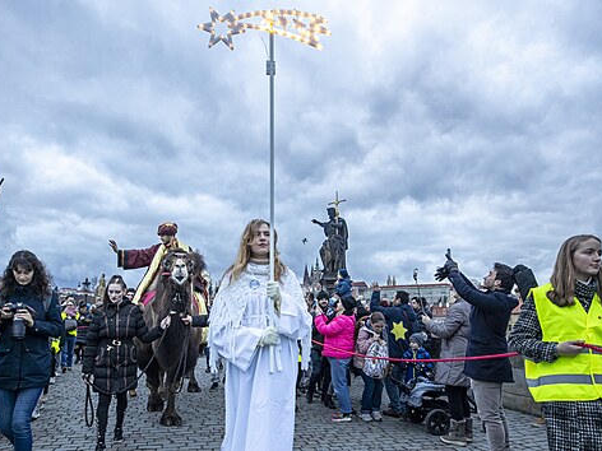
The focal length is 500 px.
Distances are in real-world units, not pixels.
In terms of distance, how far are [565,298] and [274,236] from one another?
2220 mm

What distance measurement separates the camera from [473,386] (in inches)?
213

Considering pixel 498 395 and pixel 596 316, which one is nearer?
pixel 596 316

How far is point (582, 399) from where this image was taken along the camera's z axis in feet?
10.2

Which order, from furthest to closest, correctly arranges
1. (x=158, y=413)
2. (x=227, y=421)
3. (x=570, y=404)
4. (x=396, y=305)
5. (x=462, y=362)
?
(x=396, y=305), (x=158, y=413), (x=462, y=362), (x=227, y=421), (x=570, y=404)

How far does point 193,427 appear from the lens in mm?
7275

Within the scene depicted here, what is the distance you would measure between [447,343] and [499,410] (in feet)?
6.55

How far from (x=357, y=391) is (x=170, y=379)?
5201mm

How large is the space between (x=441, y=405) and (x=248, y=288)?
15.4 feet

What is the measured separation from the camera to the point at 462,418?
693cm

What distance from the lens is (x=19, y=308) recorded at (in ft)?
14.0

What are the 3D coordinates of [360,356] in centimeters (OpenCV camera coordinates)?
(94, 210, 813)

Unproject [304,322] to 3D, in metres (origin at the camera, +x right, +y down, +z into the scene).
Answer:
(0.02, 0.82, 4.22)

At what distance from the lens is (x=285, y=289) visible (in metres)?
4.29

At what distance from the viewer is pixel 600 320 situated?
10.7ft

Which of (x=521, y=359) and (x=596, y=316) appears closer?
(x=596, y=316)

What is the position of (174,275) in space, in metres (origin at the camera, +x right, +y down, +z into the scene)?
(-1.73, 0.69, 6.71)

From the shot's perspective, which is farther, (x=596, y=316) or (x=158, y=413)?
(x=158, y=413)

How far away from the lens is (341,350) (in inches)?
326

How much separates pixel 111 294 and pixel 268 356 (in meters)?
2.97

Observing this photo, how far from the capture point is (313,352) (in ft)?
31.7

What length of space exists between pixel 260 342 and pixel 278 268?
2.52ft

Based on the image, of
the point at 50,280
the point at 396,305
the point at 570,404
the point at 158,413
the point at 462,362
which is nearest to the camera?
the point at 570,404
